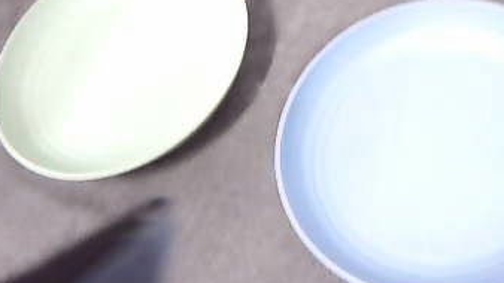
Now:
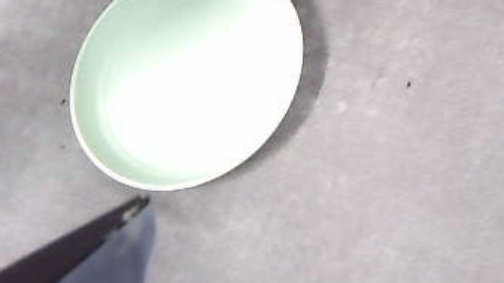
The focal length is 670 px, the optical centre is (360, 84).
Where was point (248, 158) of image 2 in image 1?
[185, 148]
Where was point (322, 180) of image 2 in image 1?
[267, 167]
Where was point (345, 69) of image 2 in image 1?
[295, 52]
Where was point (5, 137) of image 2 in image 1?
out of view
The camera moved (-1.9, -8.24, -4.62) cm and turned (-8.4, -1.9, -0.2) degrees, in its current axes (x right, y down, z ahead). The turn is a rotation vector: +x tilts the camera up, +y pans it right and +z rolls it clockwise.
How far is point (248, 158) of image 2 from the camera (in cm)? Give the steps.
Match in image 1: (185, 148)
Lens distortion: small
Without the rotation = (185, 148) rotated by (8.4, 1.9, 0.2) degrees = (209, 49)
Shift in y = 49 - 158 = -109 px
Pixels from centre = 49 - 84 = -35 px
Depth = (focal length * move down - pixels from centre * move ahead) / shift = (670 * (-8.24) - (-35) * (-4.62)) / (-109) = (-5520.8 - 161.7) / (-109) = -5682.5 / (-109) = 52.1 cm
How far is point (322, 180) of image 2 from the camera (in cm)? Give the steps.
Match in image 1: (267, 167)
Lens distortion: small
Without the rotation = (267, 167) rotated by (8.4, 1.9, 0.2) degrees = (290, 68)
Shift in y = 68 - 180 = -112 px
Pixels from centre = 68 - 84 = -16 px
Depth = (focal length * move down - pixels from centre * move ahead) / shift = (670 * (-8.24) - (-16) * (-4.62)) / (-112) = (-5520.8 - 73.92) / (-112) = -5594.72 / (-112) = 50.0 cm
